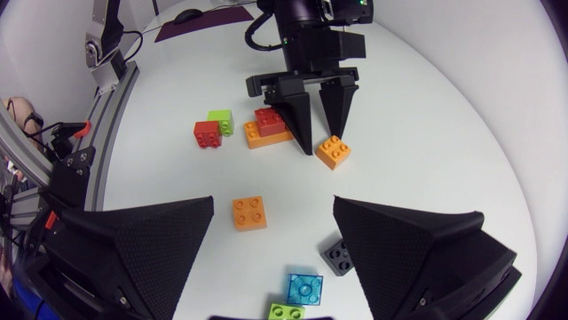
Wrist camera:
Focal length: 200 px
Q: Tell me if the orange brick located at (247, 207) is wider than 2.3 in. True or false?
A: false
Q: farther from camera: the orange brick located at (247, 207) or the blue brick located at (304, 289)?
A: Comparing the orange brick located at (247, 207) with the blue brick located at (304, 289), the object at greater depth is the orange brick.
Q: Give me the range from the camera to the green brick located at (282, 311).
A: The distance from the camera to the green brick located at (282, 311) is 13.8 cm.
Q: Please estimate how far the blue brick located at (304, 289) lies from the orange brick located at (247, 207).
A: The 3D distance between the blue brick located at (304, 289) and the orange brick located at (247, 207) comes to 10.0 cm.
